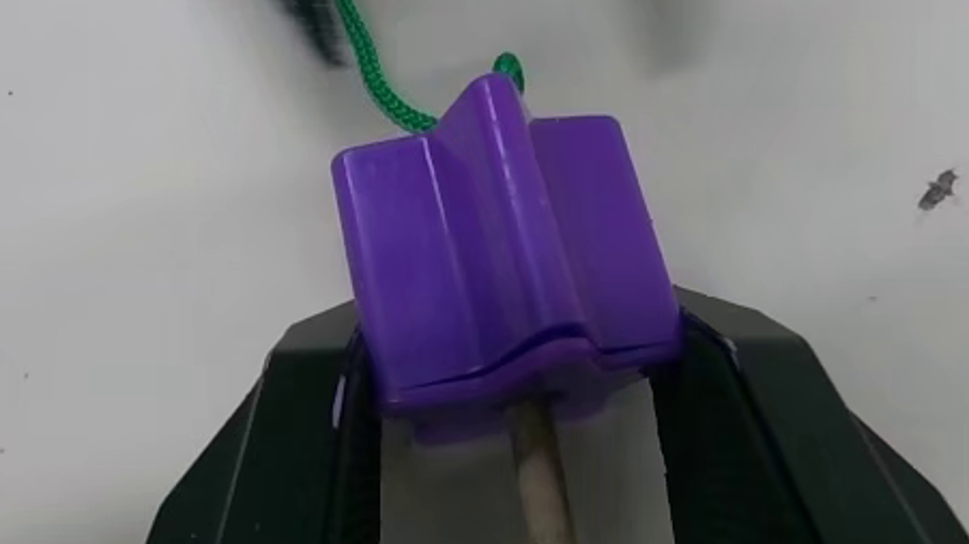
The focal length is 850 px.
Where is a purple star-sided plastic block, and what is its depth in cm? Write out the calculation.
Pixel: (510, 282)
Opposite edges: (462, 93), (539, 395)
Size in pixels = sqrt((539 - 462)^2 + (395 - 93)^2) = 312 px
True size ≈ 3.0 cm
Depth = focal length * true size / size in pixels = 850 * 3.0 / 312 = 8.2 cm
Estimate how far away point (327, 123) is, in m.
0.11
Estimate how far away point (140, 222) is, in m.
0.11
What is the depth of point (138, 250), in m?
0.11
